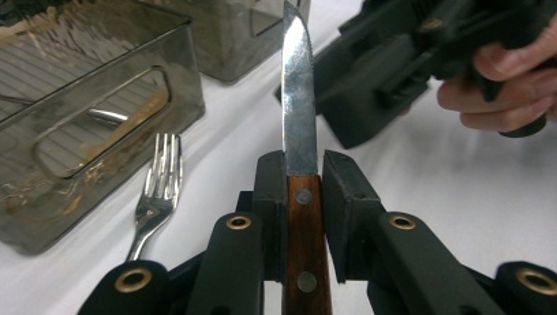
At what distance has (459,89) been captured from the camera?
0.17m

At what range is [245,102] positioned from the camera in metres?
0.26

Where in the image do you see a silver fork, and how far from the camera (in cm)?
[154, 191], 19.2 cm

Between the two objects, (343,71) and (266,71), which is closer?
(343,71)

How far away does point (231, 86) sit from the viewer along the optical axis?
269 mm

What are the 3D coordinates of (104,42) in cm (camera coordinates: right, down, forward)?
(-15.6, -10.3, 26.2)

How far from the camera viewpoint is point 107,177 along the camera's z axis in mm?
179

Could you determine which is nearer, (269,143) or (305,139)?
(305,139)

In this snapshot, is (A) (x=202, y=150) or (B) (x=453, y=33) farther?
(A) (x=202, y=150)

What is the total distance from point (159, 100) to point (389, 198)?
0.17 metres

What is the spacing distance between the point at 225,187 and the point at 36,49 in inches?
10.39

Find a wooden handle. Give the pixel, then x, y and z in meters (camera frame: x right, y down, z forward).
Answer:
(305, 244), at (0.008, 0.025, 0.084)

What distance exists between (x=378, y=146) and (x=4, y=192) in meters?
0.22

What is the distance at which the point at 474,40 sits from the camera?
0.332 ft

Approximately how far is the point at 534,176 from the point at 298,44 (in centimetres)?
20.8

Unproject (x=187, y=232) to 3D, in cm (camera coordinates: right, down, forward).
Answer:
(-5.4, 4.5, 17.6)

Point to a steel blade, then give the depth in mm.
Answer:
[299, 96], 112 mm

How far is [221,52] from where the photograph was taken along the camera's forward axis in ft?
0.81

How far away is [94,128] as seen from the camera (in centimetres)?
21.7

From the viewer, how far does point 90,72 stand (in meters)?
0.14
